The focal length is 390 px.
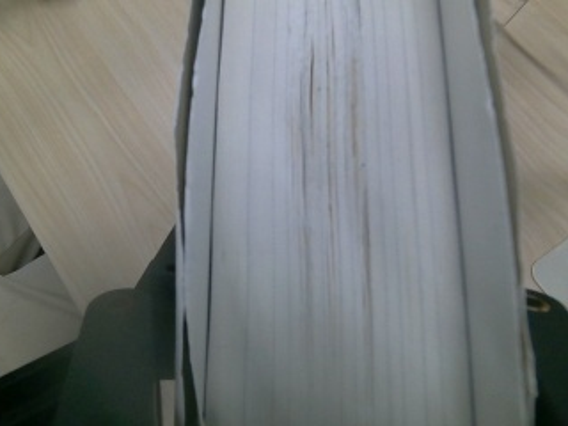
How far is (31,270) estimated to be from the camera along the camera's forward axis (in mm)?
365

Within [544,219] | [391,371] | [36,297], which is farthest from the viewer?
[36,297]

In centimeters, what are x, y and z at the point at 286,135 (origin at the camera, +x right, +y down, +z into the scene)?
(0.0, -1.4, 7.1)

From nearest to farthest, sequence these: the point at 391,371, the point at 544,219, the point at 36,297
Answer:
the point at 391,371, the point at 544,219, the point at 36,297

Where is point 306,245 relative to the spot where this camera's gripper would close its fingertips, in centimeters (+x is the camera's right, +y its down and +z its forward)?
(0.1, 0.0, -4.3)

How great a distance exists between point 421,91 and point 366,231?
2.8 cm

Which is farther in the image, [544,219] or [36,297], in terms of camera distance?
[36,297]

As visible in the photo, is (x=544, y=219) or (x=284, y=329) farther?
(x=544, y=219)

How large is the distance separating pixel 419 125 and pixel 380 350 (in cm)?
4.1

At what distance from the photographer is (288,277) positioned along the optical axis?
0.069m

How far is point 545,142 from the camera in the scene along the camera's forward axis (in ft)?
0.920

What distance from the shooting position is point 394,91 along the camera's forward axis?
0.072 meters

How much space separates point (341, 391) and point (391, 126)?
4.8cm

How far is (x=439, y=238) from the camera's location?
0.069m

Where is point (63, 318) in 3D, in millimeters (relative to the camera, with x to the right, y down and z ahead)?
(-188, 90, 317)

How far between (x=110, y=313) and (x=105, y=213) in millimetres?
215

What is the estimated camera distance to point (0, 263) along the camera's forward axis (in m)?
0.379

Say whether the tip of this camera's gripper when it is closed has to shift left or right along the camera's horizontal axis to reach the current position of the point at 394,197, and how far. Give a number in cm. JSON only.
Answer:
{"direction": "right", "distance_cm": 1.7}

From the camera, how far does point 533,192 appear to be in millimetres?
272

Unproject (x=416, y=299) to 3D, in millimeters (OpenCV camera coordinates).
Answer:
(23, 15, 68)

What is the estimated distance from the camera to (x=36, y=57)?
0.953 ft

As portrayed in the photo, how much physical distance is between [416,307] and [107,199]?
9.77 inches

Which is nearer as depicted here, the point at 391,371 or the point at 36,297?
the point at 391,371

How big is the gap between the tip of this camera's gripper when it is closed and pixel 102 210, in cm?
20.0

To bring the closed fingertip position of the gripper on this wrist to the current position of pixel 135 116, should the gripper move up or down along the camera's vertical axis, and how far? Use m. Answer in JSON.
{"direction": "up", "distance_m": 0.078}

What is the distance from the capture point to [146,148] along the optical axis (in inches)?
10.84
